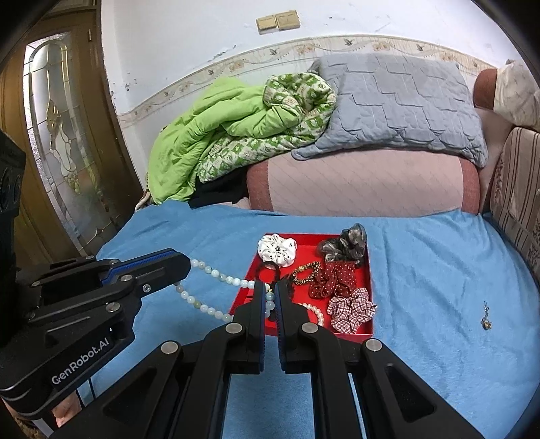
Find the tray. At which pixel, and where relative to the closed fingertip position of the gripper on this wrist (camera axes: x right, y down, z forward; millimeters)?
(368,270), offset (186, 32, 215)

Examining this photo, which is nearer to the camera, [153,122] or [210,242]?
[210,242]

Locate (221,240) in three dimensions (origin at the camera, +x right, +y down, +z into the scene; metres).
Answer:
(-0.124, 0.020, 0.561)

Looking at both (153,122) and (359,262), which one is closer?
(359,262)

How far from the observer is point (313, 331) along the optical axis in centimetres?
7.5

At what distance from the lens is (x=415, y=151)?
45.1cm

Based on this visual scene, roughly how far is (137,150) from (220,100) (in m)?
0.77

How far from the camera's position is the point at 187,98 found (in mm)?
799

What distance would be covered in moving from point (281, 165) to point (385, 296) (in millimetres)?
455

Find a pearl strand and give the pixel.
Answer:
[316,312]

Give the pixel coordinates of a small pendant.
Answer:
[486,320]

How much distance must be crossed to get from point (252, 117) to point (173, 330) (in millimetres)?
619

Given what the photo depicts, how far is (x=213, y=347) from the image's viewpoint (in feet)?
0.22

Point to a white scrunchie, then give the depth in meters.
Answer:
(277,249), 0.439 meters

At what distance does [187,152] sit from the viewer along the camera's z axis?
2.262 feet

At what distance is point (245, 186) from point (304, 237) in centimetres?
34.4

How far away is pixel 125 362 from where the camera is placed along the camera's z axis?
10.70 inches

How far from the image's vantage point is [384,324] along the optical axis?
0.909 feet

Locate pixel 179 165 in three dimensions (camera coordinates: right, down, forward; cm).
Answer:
(-32.4, -25.2, 70.0)

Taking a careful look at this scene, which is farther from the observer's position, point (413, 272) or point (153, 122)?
point (153, 122)

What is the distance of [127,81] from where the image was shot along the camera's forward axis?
787 millimetres

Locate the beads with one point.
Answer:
(216, 275)
